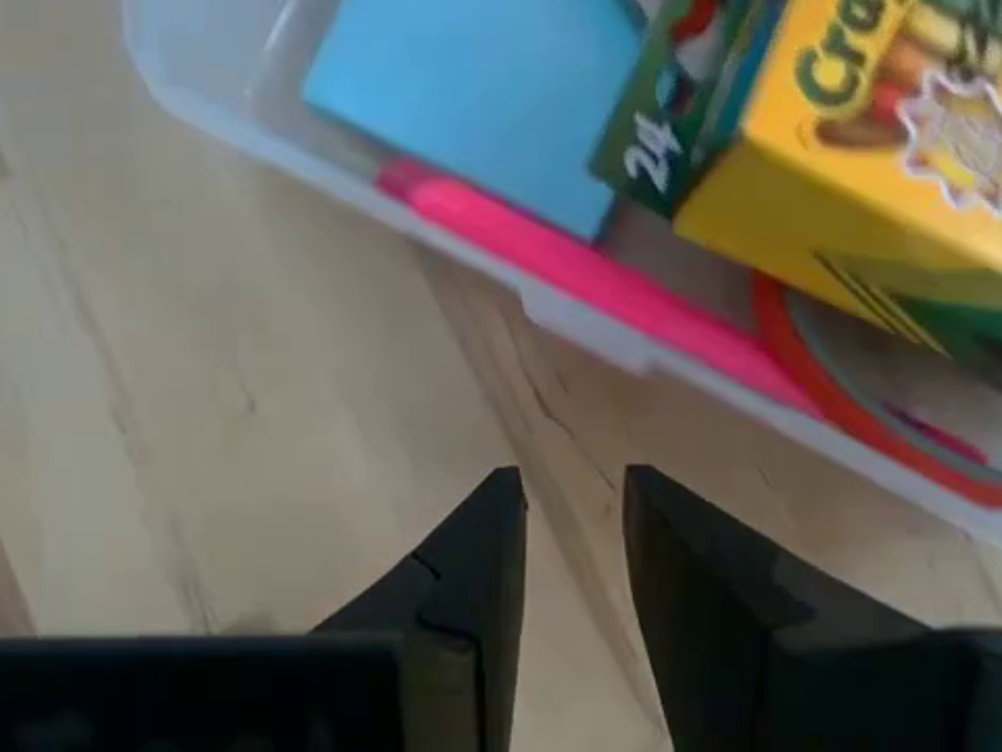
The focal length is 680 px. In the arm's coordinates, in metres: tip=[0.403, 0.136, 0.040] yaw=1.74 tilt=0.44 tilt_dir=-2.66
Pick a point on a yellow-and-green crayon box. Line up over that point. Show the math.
Yellow-and-green crayon box: pixel (938, 184)
Going straight down, the gripper lands at: (592, 473)
Gap right in the picture ≈ 0.048 m
Gap up in the picture ≈ 0.042 m
Picture right, in the arm's axes = (cos(yaw), sin(yaw)) = (cos(1.74), sin(1.74)) = (-0.168, 0.986)
Picture up, in the arm's axes = (-sin(yaw), cos(yaw)) = (-0.986, -0.168)
Move = gap right × picture right + gap up × picture up = 0.048 × (-0.168, 0.986) + 0.042 × (-0.986, -0.168) = (-0.049, 0.040) m
Goal = tip + move = (0.403, 0.136) + (-0.049, 0.040) = (0.354, 0.176) m
Distance to move = √((-0.049)² + 0.040²) = 0.063 m
Already lined up (within 0.02 m)? 0.063 ≥ 0.02, so no
